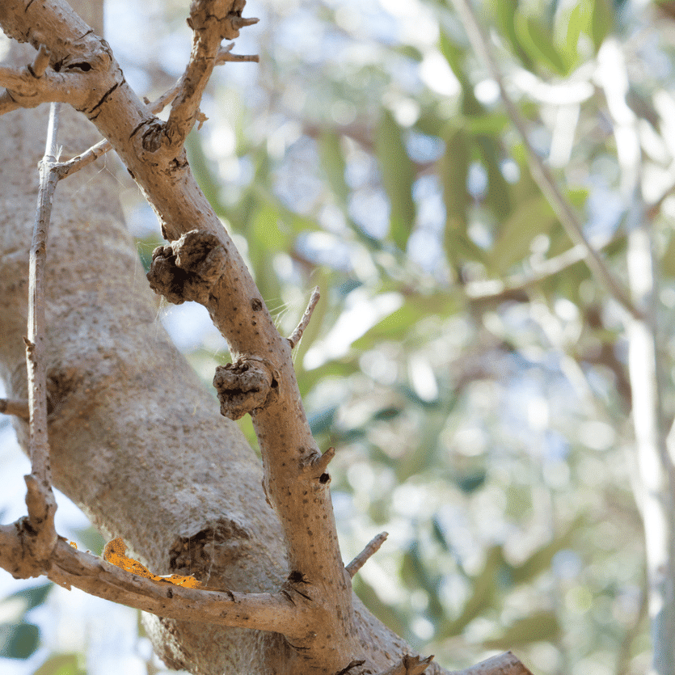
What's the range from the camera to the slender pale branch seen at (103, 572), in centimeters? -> 27.3 centimetres.
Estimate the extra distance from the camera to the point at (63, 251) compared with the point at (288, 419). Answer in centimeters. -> 14.4 centimetres.
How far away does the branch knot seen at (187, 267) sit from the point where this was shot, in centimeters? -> 30.4 centimetres.
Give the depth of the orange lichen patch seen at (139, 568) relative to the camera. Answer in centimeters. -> 32.8 centimetres.
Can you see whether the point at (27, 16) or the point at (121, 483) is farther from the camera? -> The point at (121, 483).
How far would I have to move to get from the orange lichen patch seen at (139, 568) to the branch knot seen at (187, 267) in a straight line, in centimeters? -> 10.0 centimetres.
